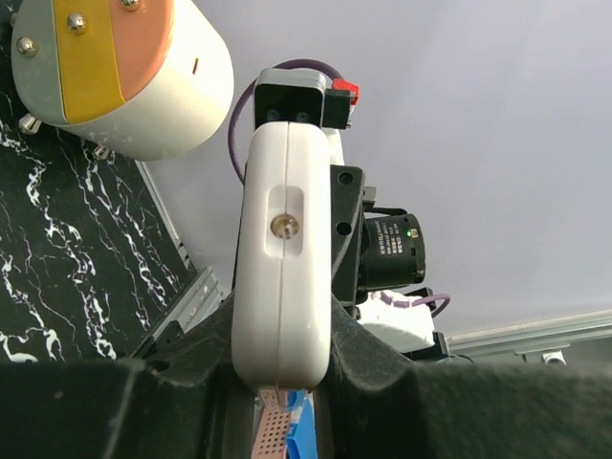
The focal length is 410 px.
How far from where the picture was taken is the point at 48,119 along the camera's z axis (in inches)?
19.15

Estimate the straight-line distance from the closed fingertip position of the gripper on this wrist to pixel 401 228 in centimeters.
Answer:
18.6

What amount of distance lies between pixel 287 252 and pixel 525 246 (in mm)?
817

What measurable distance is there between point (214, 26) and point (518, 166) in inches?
22.74

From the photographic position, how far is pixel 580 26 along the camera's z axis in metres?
0.622

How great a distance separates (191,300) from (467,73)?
637mm

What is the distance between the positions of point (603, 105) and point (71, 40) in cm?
77.3

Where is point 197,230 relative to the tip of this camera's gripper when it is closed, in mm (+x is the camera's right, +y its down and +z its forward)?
(-223, -16, 723)

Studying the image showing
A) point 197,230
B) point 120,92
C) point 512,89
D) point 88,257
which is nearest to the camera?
point 120,92

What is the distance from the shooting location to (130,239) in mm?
677

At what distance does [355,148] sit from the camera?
2.465ft

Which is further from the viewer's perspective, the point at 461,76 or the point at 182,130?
the point at 461,76

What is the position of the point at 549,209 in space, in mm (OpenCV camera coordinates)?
(434, -35, 751)

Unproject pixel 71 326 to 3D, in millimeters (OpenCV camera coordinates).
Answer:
(-305, 126, 520)

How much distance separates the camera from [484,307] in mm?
855

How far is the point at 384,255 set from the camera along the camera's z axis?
1.013 feet

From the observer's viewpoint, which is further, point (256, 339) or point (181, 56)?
point (181, 56)

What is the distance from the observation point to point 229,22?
2.302ft

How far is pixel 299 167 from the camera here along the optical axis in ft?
0.295

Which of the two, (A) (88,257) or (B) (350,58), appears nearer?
(A) (88,257)

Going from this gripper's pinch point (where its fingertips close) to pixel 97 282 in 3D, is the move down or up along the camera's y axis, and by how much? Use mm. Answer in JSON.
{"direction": "down", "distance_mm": 58}

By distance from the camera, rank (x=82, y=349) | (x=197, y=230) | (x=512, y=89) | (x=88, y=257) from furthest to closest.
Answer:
(x=197, y=230)
(x=512, y=89)
(x=88, y=257)
(x=82, y=349)

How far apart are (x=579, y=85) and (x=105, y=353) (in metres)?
0.815

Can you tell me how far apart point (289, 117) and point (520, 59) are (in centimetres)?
55.9

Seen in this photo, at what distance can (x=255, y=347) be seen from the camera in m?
0.076

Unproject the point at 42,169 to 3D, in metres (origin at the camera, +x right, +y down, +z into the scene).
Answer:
(-0.355, -0.080, 0.539)

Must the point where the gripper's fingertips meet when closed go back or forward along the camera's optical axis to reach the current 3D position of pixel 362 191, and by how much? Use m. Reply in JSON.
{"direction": "forward", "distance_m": 0.082}
